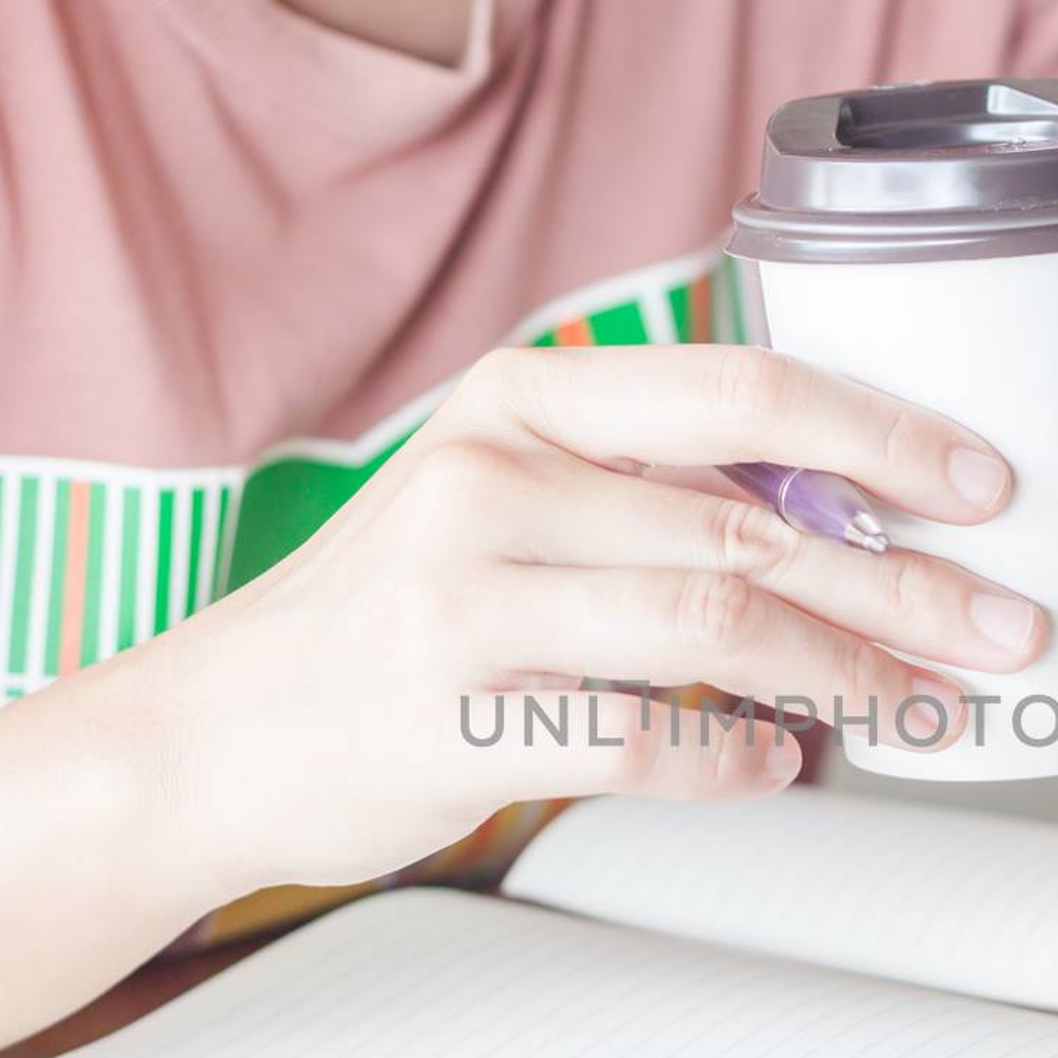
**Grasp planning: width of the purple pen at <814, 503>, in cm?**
It's about 1.2 centimetres across.

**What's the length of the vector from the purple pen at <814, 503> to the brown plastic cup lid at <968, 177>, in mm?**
They're about 75 millimetres apart.

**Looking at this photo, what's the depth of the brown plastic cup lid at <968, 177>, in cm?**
The camera is 61.7 centimetres from the brown plastic cup lid at <968, 177>.

